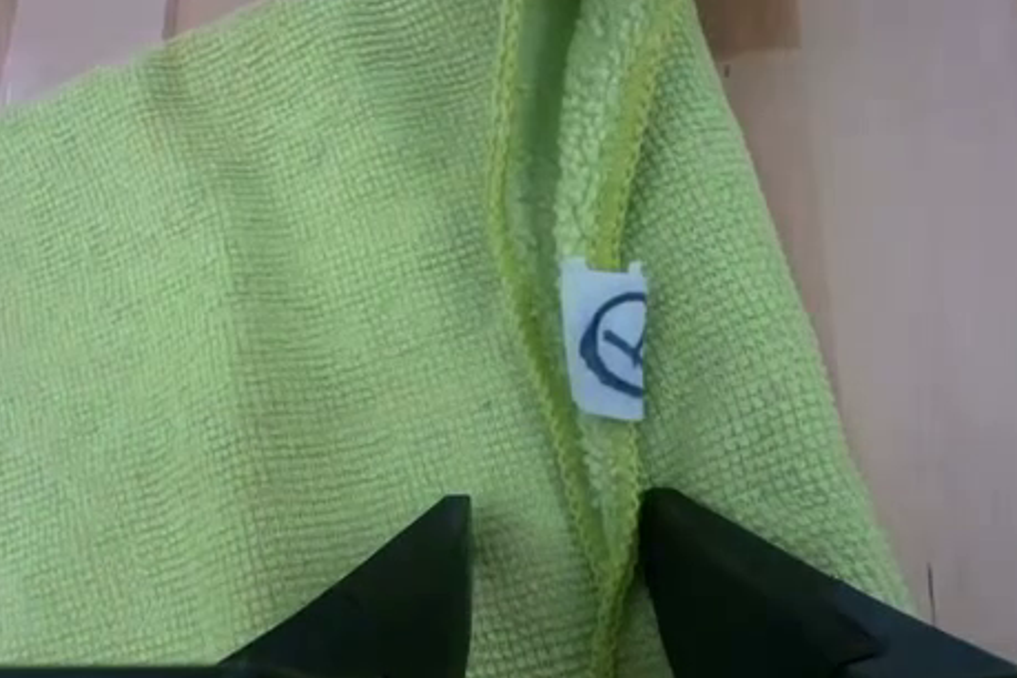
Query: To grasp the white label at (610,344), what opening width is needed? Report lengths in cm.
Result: About 1.1 centimeters across.
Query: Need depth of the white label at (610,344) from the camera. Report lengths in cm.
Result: Roughly 10.2 centimeters from the viewpoint.
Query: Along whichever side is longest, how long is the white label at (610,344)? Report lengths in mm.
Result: It comes to about 21 millimeters.
